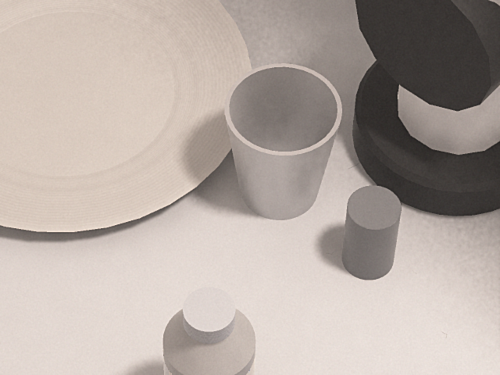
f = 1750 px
Estimate the camera's range to the bottle at pixel x=208, y=337. Answer in centimeters. No need to be exact.
99 centimeters
Distance of point x=353, y=119 from the lens? Answer in centimeters. No need to be exact.
121 centimeters
what depth is the cylinder at pixel x=370, y=232 at
Answer in centimeters. No need to be exact.
110 centimeters
Find the distance between the cup at pixel x=281, y=124 and the camera. Answer in centimeters. No need to be exact.
117 centimeters
What's the distance from my viewpoint to point x=336, y=358? Answer in centimeters. No need to be exact.
111 centimeters
Work out how far point x=368, y=25 is from the camera's viewpoint. Answer in centimeters. No need to be exact.
109 centimeters
How much distance separates the camera from point x=44, y=44? Answer in centimeters. No need to be exact.
125 centimeters
Judge whether point x=66, y=51 lies more than 200 centimeters away from the camera.
no
